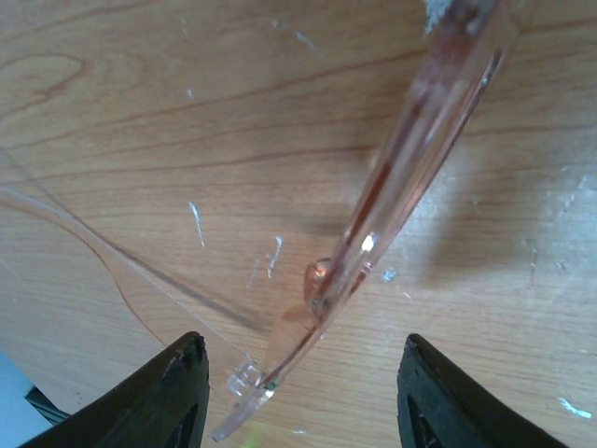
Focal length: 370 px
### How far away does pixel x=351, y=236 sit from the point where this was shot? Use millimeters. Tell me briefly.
Roughly 104 millimetres.

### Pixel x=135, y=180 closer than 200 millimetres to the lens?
Yes

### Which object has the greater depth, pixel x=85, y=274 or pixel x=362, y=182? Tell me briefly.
Farther: pixel x=85, y=274

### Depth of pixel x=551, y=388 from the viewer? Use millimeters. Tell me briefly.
106 millimetres.

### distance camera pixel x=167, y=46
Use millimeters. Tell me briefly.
Close to 93 millimetres.

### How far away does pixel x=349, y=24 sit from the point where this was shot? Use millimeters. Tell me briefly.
Roughly 73 millimetres from the viewpoint.

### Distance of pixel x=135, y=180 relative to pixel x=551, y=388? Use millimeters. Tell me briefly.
Roughly 148 millimetres in a straight line.

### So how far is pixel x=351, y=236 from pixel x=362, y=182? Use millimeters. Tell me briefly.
About 18 millimetres apart.

